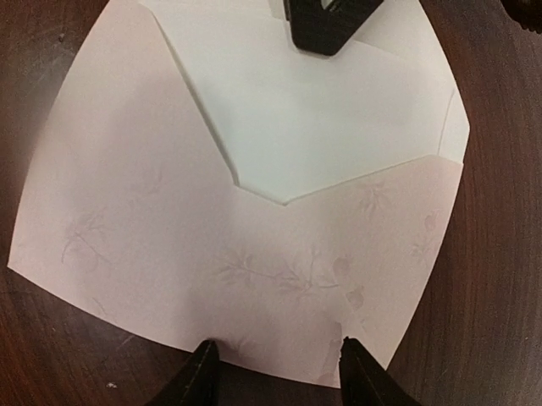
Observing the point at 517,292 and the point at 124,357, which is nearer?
the point at 124,357

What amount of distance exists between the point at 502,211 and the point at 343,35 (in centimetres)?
12.4

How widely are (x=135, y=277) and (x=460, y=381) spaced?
0.604 ft

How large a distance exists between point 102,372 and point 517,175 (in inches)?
8.96

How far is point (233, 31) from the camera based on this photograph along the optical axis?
0.291 feet

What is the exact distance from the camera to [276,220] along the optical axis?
9.6cm

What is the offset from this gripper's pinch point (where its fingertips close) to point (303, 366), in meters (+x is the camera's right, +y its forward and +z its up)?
(0.010, 0.009, -0.011)

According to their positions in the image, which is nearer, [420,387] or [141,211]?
[141,211]

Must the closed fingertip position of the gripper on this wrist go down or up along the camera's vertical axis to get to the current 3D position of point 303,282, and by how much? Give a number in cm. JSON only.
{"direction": "up", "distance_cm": 2.6}

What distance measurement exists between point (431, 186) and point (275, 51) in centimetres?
8.2

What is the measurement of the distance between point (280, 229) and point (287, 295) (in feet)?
0.079

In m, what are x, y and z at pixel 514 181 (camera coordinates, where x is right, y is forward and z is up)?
(0.136, 0.123, 0.011)

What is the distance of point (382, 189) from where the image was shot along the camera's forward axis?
10.3 cm

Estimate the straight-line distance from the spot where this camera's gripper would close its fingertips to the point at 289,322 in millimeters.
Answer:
13

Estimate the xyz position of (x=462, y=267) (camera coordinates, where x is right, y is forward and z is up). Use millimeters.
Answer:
(91, 116, -32)

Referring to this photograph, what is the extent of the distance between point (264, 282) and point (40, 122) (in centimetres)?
10.1

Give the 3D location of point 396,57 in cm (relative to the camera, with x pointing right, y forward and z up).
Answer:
(5.1, 10.3, 6.0)

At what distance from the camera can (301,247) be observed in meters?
0.098

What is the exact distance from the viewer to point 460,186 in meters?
0.113

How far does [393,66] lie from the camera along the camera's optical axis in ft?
0.336

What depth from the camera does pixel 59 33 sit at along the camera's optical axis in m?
0.075

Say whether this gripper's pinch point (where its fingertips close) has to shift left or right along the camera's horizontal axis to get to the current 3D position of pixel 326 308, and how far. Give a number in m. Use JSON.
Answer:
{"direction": "right", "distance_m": 0.018}

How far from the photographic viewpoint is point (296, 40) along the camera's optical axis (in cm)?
8.2

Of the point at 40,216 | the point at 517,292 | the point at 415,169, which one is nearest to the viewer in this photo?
the point at 40,216

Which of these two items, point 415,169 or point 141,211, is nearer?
point 141,211

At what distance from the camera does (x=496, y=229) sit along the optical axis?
0.397ft

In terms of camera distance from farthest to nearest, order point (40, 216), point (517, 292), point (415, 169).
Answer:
point (517, 292) → point (415, 169) → point (40, 216)
